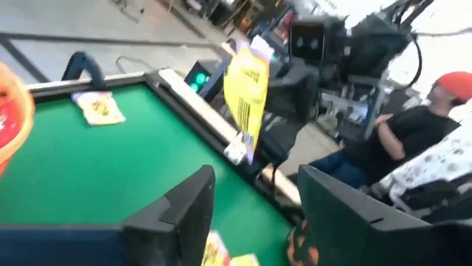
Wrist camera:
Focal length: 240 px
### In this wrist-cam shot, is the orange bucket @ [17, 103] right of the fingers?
Nope

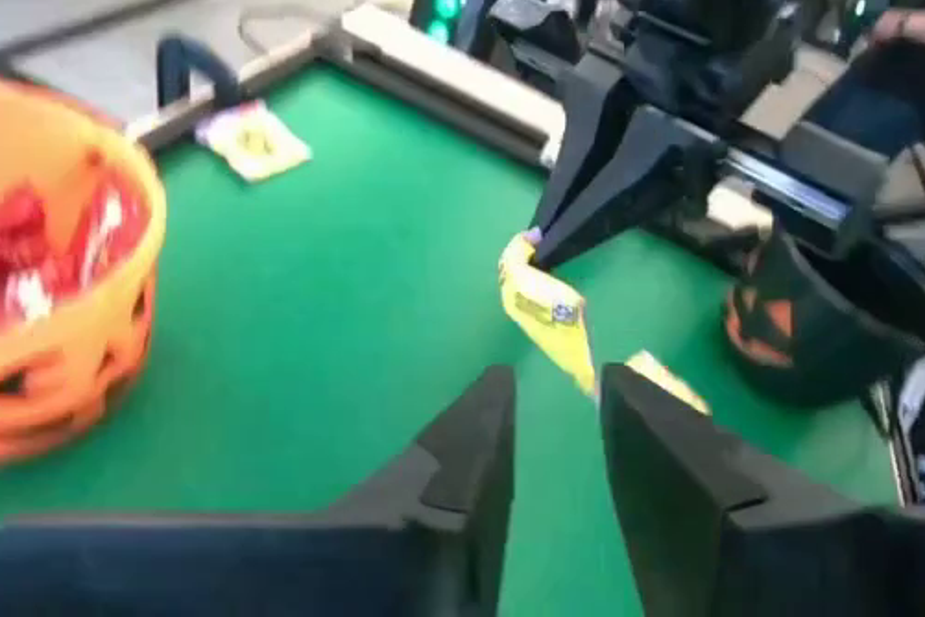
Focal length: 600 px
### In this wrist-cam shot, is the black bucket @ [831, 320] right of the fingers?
Yep

